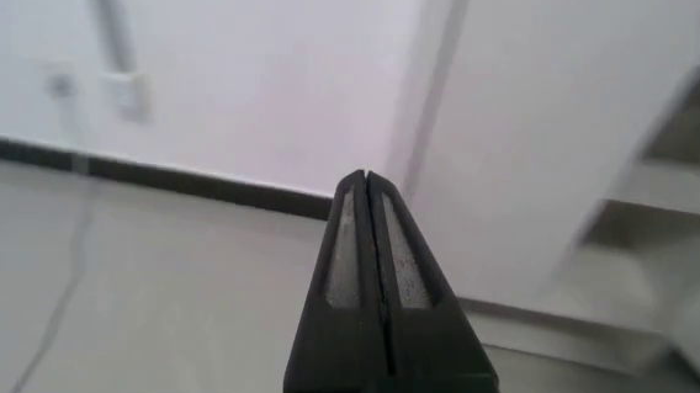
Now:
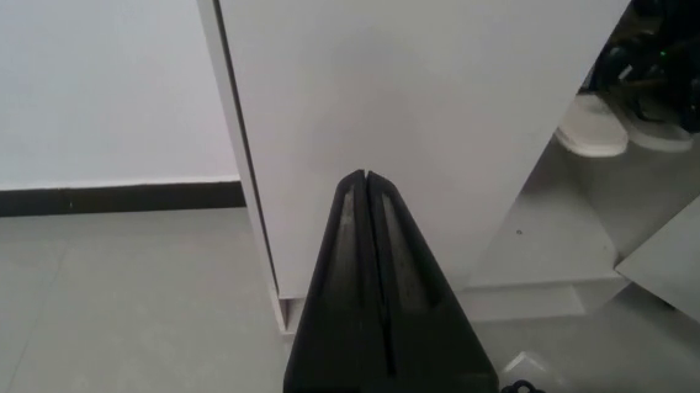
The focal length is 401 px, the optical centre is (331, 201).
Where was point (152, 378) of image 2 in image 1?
[267, 330]
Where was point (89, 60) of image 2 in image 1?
[282, 94]
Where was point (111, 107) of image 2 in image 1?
[282, 128]
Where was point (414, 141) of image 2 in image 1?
[521, 170]
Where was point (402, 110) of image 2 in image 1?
[519, 149]
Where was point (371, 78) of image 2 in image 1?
[508, 127]
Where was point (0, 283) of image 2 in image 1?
[160, 241]
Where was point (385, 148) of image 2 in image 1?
[501, 172]
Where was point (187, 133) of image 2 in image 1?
[327, 156]
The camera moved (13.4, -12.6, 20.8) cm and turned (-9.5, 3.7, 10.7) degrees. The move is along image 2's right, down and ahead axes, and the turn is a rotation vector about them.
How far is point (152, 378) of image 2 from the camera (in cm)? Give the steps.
Match in image 1: (267, 330)
Lens distortion: small
With the camera's turn undone = (267, 330) rotated by (9.5, -3.7, -10.7) degrees = (262, 273)
Parallax in x = 262 - 152 = 110 px
Pixels from centre = 262 - 331 = -69 px
Depth = (focal length · move right - pixels from centre · move ahead) / parallax = (401 · 13.4 - (-69) · 20.8) / 110 = (5373.4 - (-1435.2)) / 110 = 6808.6 / 110 = 61.9 cm
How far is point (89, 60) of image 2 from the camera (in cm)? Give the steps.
Match in image 1: (282, 94)
Lens distortion: small
With the camera's turn undone = (282, 94) rotated by (9.5, -3.7, -10.7) degrees = (225, 32)
Parallax in x = 225 - 89 = 136 px
Pixels from centre = 225 - 331 = -106 px
Depth = (focal length · move right - pixels from centre · move ahead) / parallax = (401 · 13.4 - (-106) · 20.8) / 136 = (5373.4 - (-2204.8)) / 136 = 7578.2 / 136 = 55.7 cm
